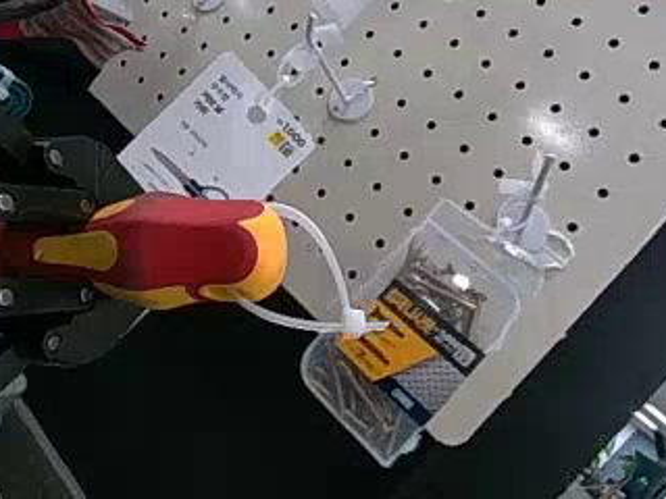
Which one's nearer, pixel (488,48) or pixel (664,152)? -> pixel (664,152)
Camera-to-pixel (273,129) range, in centimetres? -> 26.4cm
How far away does pixel (571,82) sit from the point where this was shot, in centimetres? -> 29.6cm
Please tell me the depth of pixel (92,40) as seen from the camera. I need it in centimetres. -> 30.9cm
